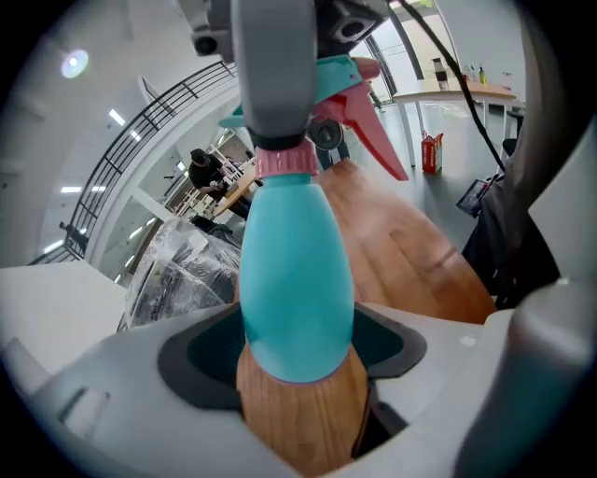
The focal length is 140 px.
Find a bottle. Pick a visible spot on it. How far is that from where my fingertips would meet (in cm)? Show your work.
Where the fingertips would meet: at (307, 299), depth ≈ 11.0 cm
Bottle: at (297, 296), depth ≈ 5.8 cm
Forward = object depth - fingertip depth = 5.8 - 11.0 = -5.2 cm
Right of the fingertips ≈ -0.8 cm
Down from the fingertips ≈ -2.7 cm
Straight-line distance = √(forward² + right² + down²) = √((-5.2)² + (-0.8)² + (-2.7)²) = 5.9 cm
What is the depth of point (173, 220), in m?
0.56
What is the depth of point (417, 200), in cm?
95.1
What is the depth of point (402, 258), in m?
0.23
